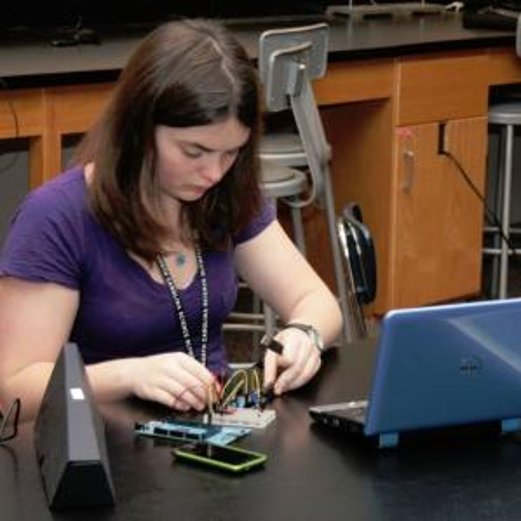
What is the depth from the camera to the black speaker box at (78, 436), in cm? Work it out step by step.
Edges: (66, 344), (93, 507)
Real size across the line of sight: about 18.6 cm
Size in the image = sqrt((93 - 66)^2 + (507 - 344)^2) = 165 px
Focal length: about 2140 px
Depth = focal length * real size / size in the image = 2140 * 18.6 / 165 = 241.2 cm
